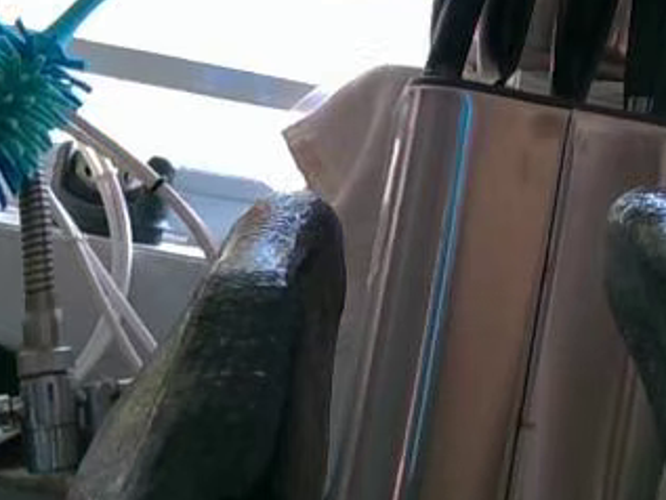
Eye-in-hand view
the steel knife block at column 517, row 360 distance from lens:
0.270 meters.
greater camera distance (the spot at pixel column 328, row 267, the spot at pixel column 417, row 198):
The spot at pixel column 417, row 198.
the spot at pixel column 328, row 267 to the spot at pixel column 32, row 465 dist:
0.335 meters.
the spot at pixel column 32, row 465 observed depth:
0.380 meters.
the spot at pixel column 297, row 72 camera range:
0.590 meters.
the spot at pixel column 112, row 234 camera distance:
0.561 meters.
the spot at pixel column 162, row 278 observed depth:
0.563 meters.
